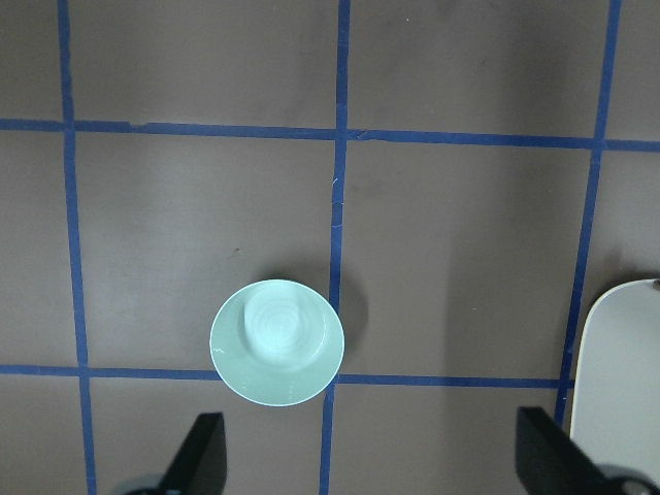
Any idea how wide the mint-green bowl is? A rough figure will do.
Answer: 120 mm
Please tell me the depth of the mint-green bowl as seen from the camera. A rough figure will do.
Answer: 463 mm
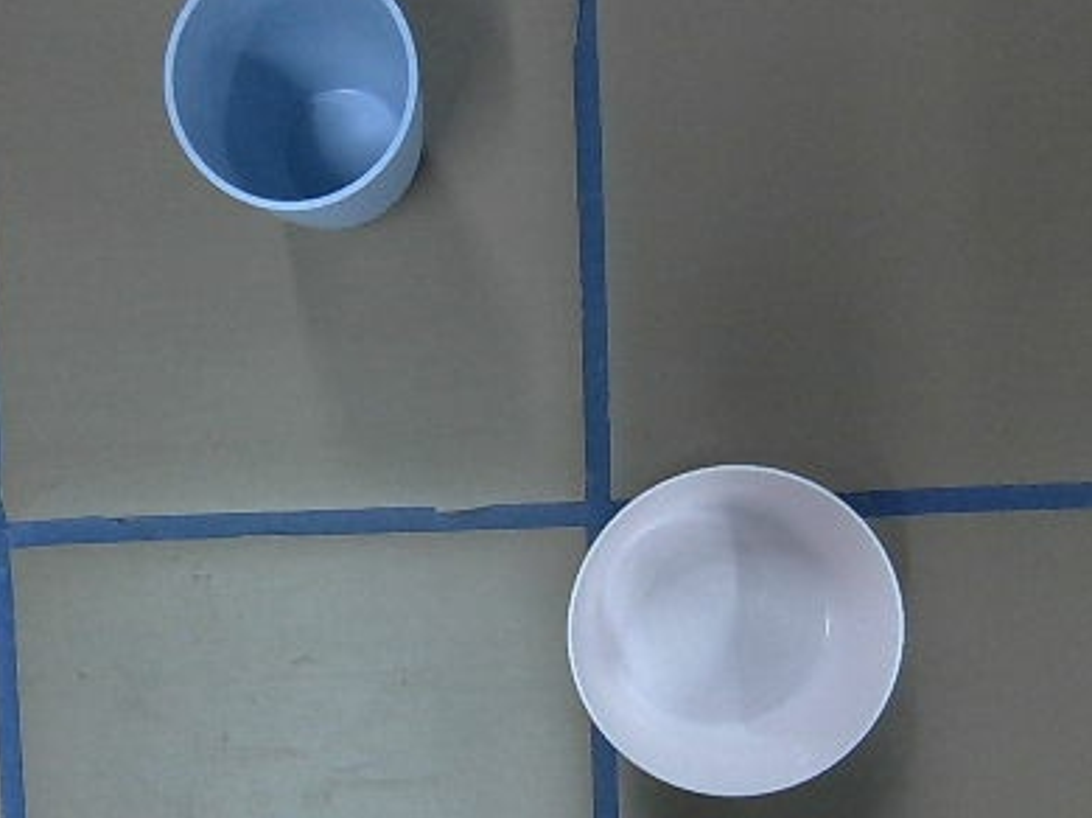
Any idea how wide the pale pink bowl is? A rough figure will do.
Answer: 122 mm
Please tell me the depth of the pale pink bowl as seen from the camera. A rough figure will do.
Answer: 500 mm
